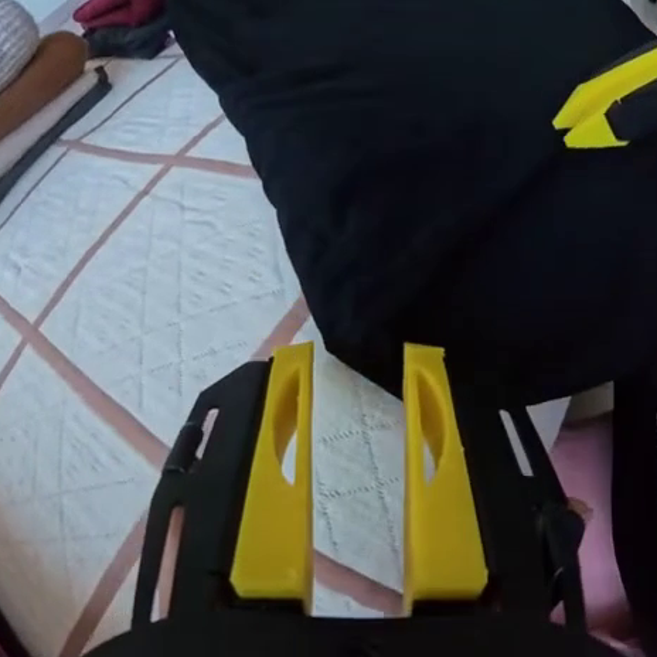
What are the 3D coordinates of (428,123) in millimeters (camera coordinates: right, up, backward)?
(79, 166, -293)

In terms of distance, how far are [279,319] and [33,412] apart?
0.224 m

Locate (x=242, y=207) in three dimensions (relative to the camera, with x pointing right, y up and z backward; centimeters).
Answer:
(-6.9, 9.8, -31.0)

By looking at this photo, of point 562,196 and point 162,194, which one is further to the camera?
point 162,194

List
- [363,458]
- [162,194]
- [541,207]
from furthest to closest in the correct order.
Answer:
[162,194] → [541,207] → [363,458]

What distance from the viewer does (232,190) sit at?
0.323 meters

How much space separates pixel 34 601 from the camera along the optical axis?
7.70 inches

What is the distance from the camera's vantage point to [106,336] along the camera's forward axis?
28.5cm

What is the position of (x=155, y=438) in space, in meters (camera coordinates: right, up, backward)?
(-0.110, -0.068, -0.231)

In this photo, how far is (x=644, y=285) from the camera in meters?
0.253

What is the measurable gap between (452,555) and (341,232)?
0.220 metres

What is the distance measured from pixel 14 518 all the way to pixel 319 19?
0.640 m

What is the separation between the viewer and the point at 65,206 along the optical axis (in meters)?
0.393

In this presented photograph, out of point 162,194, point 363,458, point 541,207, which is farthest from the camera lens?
point 162,194

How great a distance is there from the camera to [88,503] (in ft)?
0.724

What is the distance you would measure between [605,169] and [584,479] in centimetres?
33.1

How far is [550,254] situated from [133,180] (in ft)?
1.289

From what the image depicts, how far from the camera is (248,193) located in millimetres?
316

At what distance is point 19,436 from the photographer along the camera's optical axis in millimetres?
263

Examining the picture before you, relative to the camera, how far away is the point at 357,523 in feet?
0.655

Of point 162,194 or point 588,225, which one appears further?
point 162,194

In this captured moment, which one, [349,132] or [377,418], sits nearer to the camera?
[377,418]

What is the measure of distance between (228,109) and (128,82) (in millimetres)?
336
